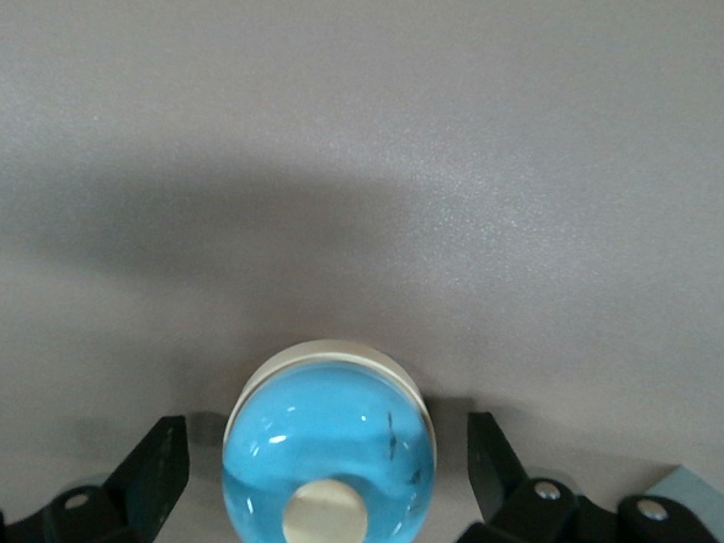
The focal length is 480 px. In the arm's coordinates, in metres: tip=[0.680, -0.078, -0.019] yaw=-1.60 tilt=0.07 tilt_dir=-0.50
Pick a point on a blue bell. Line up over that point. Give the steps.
Blue bell: pixel (329, 454)
Spot straight below the gripper: (327, 422)
Error right in the picture ~ 0.002 m
Error up in the picture ~ 0.011 m (as if seen from straight overhead; perspective puts the point's pixel below the landing spot)
Picture right, in the arm's axes = (cos(yaw), sin(yaw)) = (cos(-1.60), sin(-1.60)) = (-0.029, -1.000)
Picture up, in the arm's axes = (-sin(yaw), cos(yaw)) = (1.000, -0.029)
Move = error right * picture right + error up * picture up = 0.002 * (-0.029, -1.000) + 0.011 * (1.000, -0.029) = (0.011, -0.002) m
New position = tip + move = (0.680, -0.078) + (0.011, -0.002) = (0.691, -0.080) m
Length of the move = sqrt(0.011**2 + (-0.002)**2) = 0.011 m
Lined up before moving (within 0.02 m)? 0.011 < 0.02, so yes
